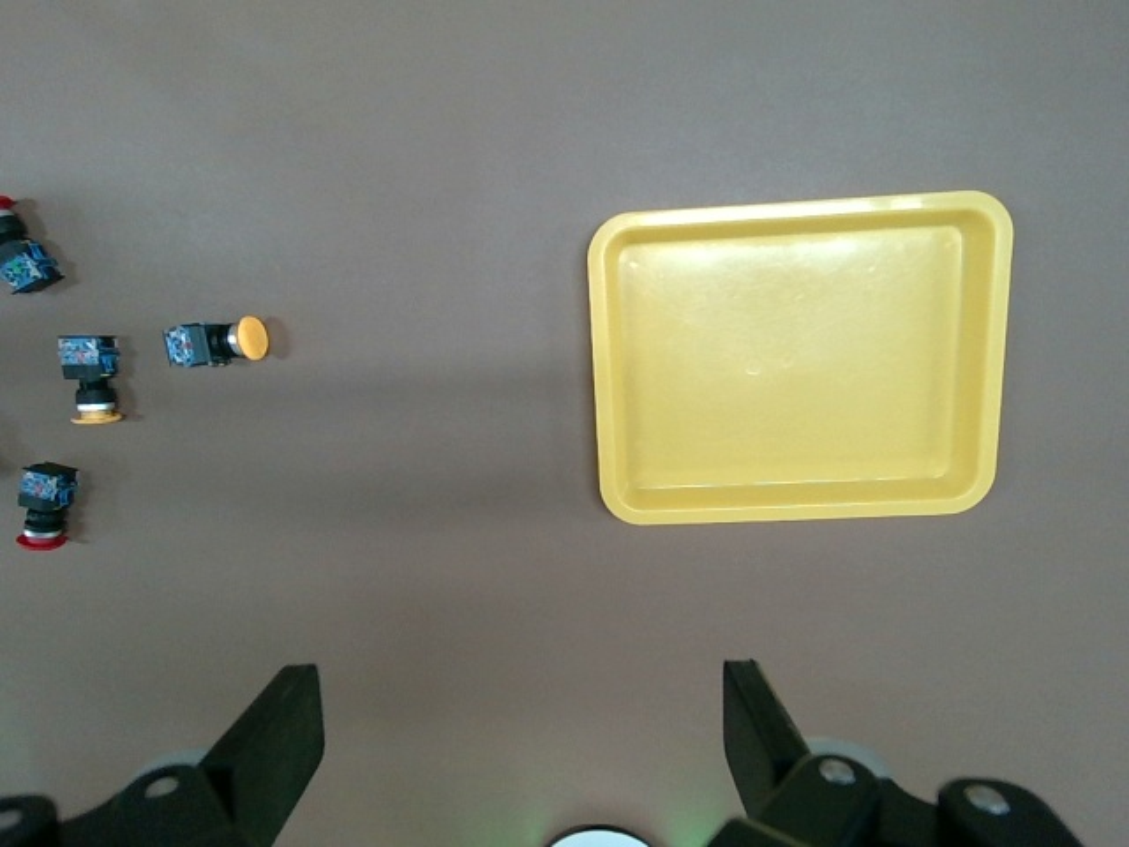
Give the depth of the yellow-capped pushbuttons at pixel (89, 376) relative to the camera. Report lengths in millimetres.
about 604 millimetres
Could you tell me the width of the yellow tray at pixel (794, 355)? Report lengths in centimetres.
about 33.5 centimetres
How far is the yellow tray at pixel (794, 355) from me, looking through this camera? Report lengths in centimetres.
about 58.6 centimetres
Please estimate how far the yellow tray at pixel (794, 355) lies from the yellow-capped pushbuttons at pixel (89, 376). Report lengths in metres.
about 0.623 metres
